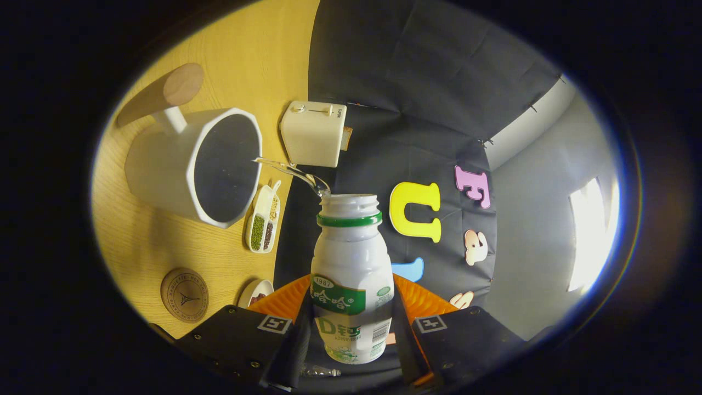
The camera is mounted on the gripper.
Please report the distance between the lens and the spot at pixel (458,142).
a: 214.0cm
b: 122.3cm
b
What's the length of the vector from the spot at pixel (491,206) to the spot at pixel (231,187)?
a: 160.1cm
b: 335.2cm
a
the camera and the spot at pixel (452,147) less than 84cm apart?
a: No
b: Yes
a
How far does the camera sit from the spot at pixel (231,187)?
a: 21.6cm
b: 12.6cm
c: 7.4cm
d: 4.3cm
b
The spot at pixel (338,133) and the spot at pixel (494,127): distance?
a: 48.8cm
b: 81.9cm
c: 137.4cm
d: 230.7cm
c
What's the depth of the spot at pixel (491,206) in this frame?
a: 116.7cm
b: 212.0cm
a
